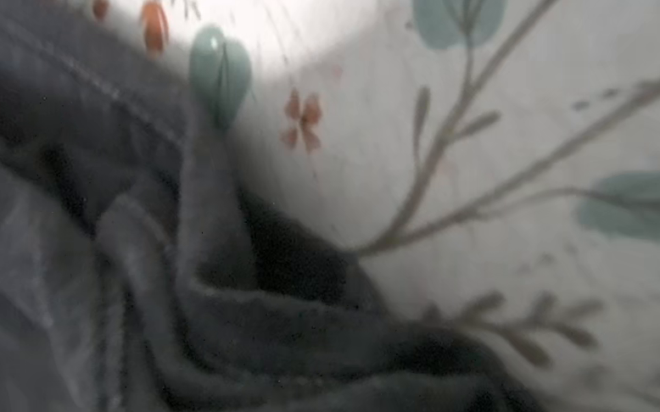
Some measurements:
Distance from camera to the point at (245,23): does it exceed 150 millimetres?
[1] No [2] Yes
[1] No
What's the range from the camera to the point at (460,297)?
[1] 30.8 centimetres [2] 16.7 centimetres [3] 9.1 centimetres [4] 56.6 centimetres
[3] 9.1 centimetres
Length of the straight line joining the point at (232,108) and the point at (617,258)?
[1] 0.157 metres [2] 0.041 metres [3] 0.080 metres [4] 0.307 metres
[3] 0.080 metres
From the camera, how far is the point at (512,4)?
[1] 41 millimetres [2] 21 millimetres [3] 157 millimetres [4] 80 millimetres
[4] 80 millimetres
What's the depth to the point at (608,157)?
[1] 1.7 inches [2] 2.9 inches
[2] 2.9 inches
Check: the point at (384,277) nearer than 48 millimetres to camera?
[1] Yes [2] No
[2] No
